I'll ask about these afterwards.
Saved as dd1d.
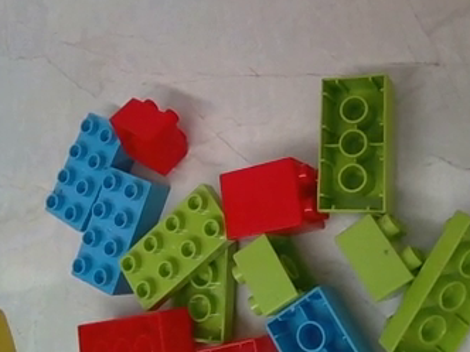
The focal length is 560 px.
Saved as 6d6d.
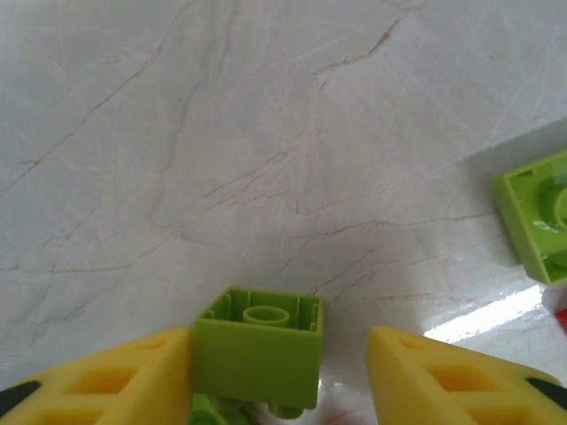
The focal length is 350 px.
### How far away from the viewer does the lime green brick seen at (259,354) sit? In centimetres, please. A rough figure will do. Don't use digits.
Eight centimetres

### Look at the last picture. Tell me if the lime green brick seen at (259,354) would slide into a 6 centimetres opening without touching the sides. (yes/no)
Yes

